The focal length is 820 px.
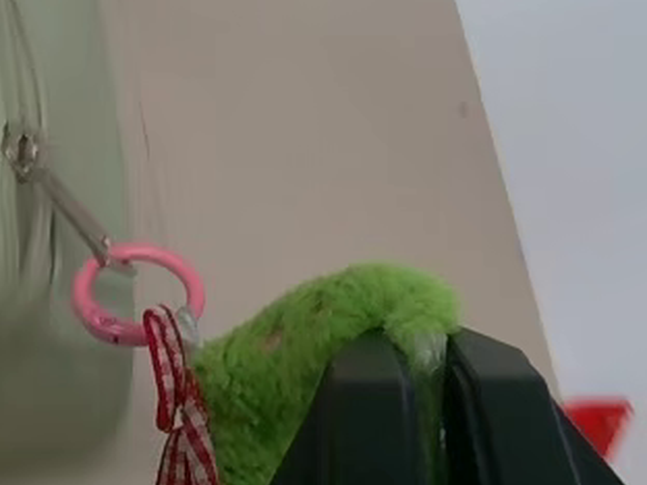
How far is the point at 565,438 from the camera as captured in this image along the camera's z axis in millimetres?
73

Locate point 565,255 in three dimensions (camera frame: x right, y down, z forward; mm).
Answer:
(193, 11, 658)

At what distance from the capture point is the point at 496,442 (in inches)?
2.81

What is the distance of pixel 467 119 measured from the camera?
0.71 meters

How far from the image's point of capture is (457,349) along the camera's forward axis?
3.43 inches

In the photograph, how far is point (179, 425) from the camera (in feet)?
0.40

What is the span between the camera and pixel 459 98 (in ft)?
2.33

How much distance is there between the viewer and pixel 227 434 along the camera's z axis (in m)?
0.11

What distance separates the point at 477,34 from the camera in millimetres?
715

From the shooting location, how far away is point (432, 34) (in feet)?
2.34

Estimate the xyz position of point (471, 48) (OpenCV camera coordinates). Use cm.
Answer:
(13.3, -17.3, 74.2)

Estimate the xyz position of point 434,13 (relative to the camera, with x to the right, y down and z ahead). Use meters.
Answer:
(0.097, -0.199, 0.725)
